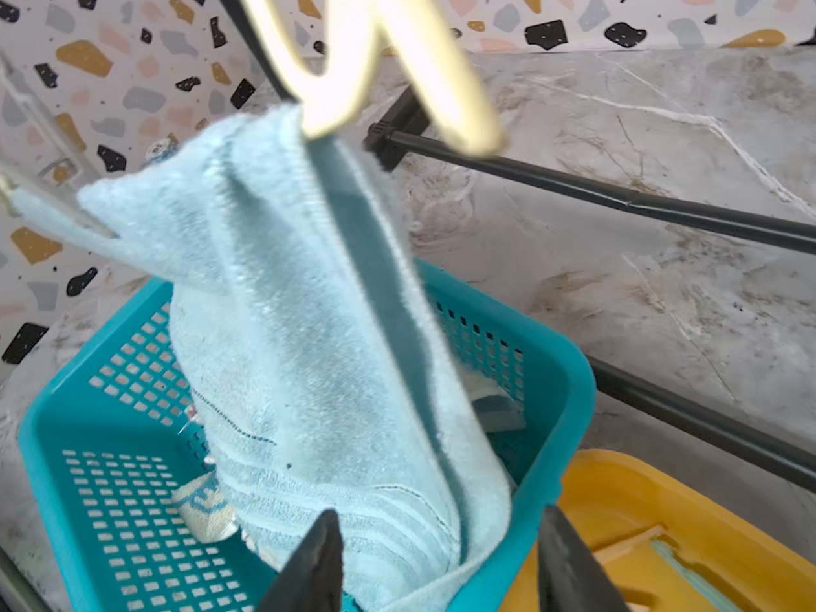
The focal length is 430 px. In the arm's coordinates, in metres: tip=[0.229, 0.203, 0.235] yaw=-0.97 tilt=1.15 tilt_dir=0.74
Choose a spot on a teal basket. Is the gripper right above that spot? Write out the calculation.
Teal basket: at (563, 371)
Spot straight below the gripper: (549, 607)
Gap right in the image ≈ 0.030 m
Gap up in the image ≈ 0.088 m
Image right, in the arm's axes = (cos(yaw), sin(yaw)) = (cos(-0.97), sin(-0.97)) = (0.565, -0.825)
Image up, in the arm's axes = (-sin(yaw), cos(yaw)) = (0.825, 0.565)
Move = gap right × image right + gap up × image up = 0.030 × (0.565, -0.825) + 0.088 × (0.825, 0.565) = (0.090, 0.025) m
New position = tip + move = (0.229, 0.203) + (0.090, 0.025) = (0.319, 0.228) m
Length of the move = √(0.090² + 0.025²) = 0.093 m
Lined up (within 0.02 m)? 0.093 ≥ 0.02, so no
